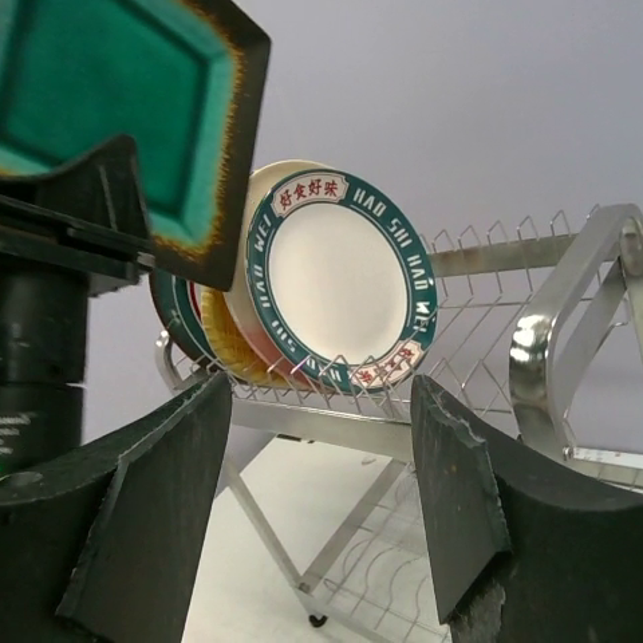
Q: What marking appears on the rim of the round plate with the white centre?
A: The rim bears white Latin lettering and red Chinese characters on a green band.
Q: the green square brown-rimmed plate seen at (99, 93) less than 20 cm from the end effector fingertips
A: no
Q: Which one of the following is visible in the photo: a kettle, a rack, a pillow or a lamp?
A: Rack
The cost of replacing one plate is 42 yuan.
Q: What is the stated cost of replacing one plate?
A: 42 yuan
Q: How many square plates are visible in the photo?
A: There is one square plate visible.
